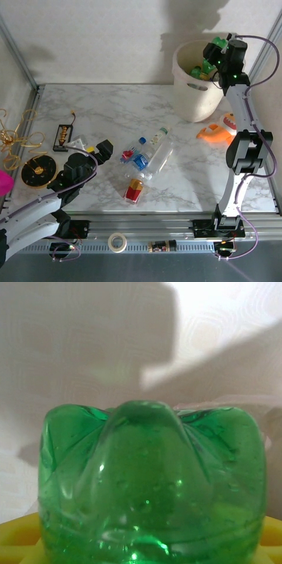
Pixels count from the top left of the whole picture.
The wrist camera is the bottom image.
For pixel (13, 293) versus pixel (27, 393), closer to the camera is pixel (13, 293).
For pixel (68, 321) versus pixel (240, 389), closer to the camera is pixel (68, 321).
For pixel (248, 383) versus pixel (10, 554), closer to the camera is pixel (10, 554).
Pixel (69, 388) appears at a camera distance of 23.2 cm.
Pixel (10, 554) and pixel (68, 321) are 17.9 cm apart.
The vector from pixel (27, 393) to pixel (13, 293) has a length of 9.1 cm.
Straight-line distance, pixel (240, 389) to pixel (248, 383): 1.0 cm.
